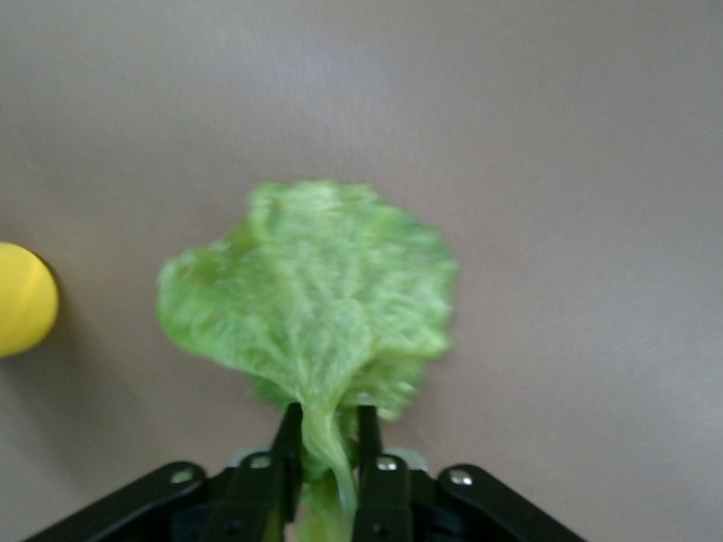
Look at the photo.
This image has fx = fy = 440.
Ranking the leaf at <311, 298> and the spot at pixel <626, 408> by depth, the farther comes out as the spot at pixel <626, 408>.
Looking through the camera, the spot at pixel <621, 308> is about 15.4cm away.
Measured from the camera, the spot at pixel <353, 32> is 16.0cm away.
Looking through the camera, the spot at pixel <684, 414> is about 15.3cm away.
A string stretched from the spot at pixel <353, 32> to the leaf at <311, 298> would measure 10.1cm.
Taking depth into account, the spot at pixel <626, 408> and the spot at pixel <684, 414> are 1.9cm apart.
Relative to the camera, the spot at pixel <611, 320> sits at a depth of 15.5cm.
